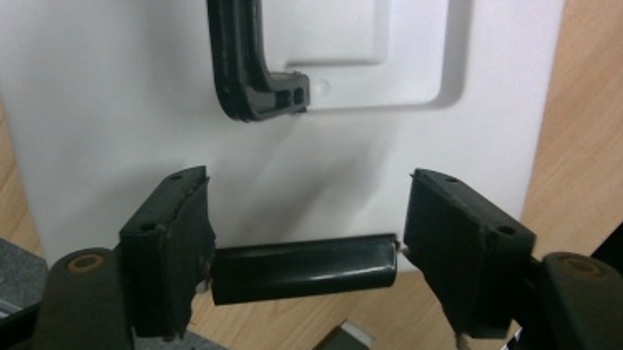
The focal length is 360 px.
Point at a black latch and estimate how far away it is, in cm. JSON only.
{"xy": [303, 271], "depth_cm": 12.8}
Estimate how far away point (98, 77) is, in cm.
10.9
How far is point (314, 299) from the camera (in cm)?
16.3
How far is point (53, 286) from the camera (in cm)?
6.1
